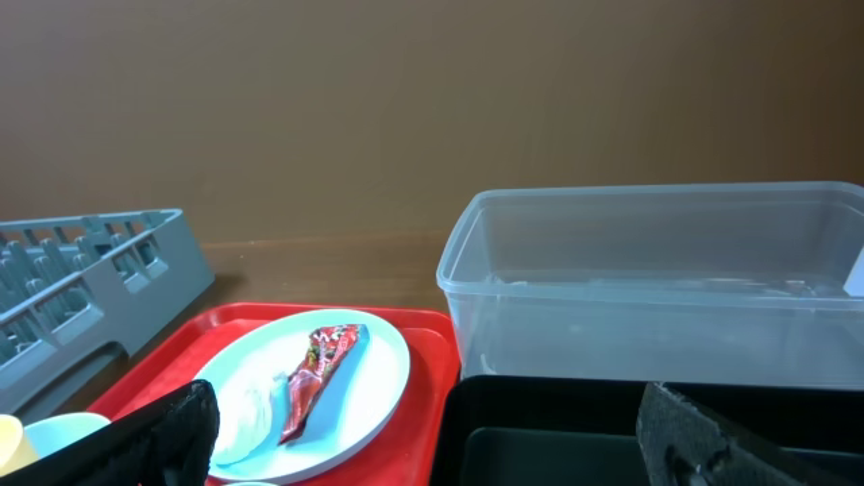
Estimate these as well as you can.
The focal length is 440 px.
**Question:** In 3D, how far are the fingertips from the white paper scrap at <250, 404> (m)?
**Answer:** roughly 0.29 metres

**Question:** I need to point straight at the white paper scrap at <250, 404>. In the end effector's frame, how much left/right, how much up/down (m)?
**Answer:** left: 0.14 metres and down: 0.18 metres

